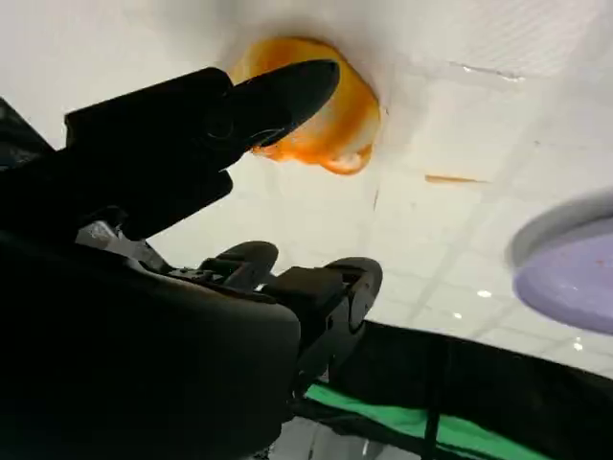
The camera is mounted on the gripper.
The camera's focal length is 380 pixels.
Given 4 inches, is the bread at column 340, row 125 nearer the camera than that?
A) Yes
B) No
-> B
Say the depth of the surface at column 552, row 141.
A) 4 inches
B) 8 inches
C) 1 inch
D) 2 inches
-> B
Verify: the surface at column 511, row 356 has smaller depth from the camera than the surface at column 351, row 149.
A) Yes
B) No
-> B
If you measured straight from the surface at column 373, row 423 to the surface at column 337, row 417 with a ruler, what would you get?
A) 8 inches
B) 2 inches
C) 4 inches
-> C
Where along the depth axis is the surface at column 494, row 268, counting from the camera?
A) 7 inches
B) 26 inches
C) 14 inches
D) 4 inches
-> C
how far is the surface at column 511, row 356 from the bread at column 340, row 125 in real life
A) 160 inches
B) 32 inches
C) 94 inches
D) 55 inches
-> B
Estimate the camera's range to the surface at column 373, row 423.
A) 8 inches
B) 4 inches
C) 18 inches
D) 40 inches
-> D
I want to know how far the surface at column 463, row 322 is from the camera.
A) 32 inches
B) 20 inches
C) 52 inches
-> B
